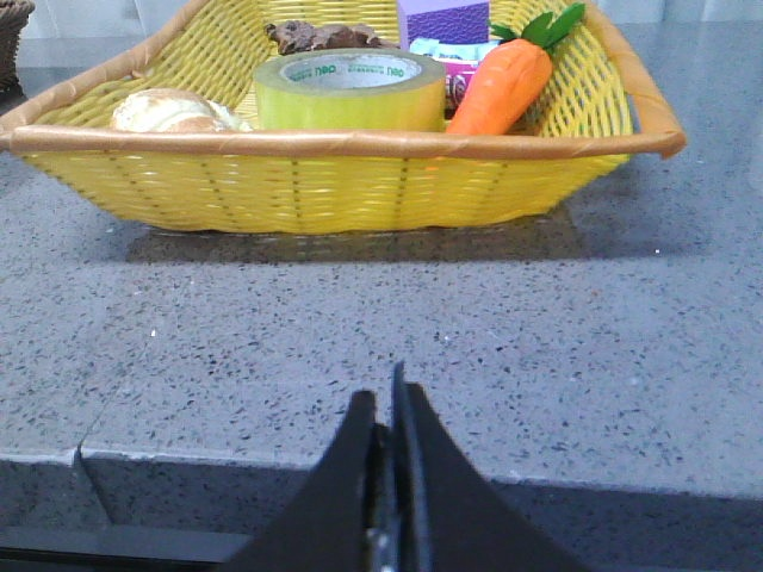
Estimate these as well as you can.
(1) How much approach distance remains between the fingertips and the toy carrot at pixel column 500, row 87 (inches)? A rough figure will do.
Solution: 9 inches
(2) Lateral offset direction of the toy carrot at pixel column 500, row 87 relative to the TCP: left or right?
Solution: Right
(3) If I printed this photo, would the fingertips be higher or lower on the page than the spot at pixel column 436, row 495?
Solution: Higher
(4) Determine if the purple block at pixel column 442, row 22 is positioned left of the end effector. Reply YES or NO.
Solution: NO
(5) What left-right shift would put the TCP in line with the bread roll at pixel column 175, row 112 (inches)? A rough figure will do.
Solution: Left by 4 inches
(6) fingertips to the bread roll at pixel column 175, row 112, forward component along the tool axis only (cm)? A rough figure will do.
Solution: 19 centimetres
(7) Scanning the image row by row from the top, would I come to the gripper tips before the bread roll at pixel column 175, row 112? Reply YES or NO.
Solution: NO
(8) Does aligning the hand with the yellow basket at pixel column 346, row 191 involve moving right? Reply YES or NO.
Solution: NO
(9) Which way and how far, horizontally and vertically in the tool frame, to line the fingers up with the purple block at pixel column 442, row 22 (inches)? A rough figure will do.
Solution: Right by 2 inches, then up by 4 inches
